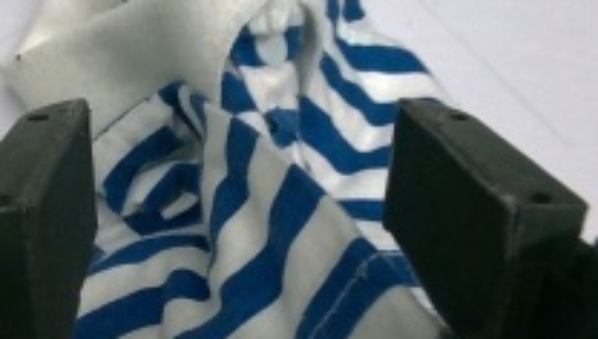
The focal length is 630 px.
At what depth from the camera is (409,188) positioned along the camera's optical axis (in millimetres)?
110

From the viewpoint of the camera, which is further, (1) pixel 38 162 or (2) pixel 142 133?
(2) pixel 142 133

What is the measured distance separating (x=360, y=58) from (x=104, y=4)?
74mm

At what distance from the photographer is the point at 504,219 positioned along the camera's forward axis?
84 millimetres

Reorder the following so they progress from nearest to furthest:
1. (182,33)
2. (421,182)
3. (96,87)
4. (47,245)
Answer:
(47,245) → (421,182) → (182,33) → (96,87)

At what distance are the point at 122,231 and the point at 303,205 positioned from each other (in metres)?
0.07

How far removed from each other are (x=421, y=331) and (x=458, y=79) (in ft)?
0.44

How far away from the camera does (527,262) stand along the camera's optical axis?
0.08 metres

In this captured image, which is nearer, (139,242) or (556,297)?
(556,297)

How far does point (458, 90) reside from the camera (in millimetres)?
207

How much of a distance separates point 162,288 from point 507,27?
0.508 feet

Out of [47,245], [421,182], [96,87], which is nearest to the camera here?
[47,245]

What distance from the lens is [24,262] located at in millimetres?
74

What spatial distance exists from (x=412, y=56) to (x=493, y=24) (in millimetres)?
47

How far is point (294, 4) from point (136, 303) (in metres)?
0.07

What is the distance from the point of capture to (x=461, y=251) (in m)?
0.09

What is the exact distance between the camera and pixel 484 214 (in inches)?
3.46

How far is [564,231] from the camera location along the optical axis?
8.3cm

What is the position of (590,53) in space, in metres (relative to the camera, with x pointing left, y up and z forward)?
(-0.097, 0.039, 0.228)

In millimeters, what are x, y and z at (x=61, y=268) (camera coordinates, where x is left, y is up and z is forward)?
(34, -14, 86)

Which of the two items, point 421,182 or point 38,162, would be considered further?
point 421,182

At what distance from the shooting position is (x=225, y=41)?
0.399 feet

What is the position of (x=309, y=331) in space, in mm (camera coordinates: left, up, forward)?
(-1, -25, 96)
